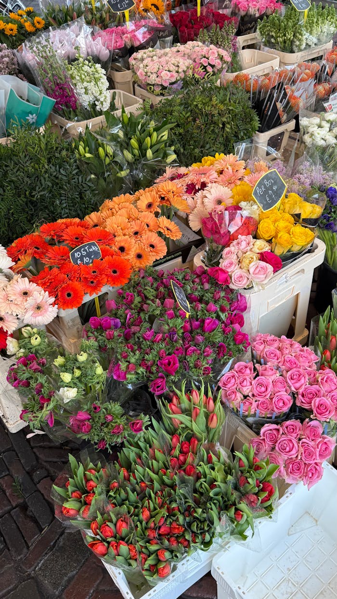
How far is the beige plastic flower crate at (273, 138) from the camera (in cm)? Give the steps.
Edge pixels: (252, 142), (294, 127)
Actual size ≈ 28.6 cm
Apparent size = sqrt((294 - 252)^2 + (142 - 127)^2) = 45 px
Focal length ≈ 430 px
Distance = focal length * actual size / apparent size = 430 * 28.6 / 45 = 273.3 cm
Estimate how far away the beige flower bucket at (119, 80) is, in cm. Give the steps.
Edge pixels: (129, 70), (129, 94)
Actual size ≈ 18.9 cm
Apparent size = 94 - 70 = 24 px
Distance = focal length * actual size / apparent size = 430 * 18.9 / 24 = 338.6 cm
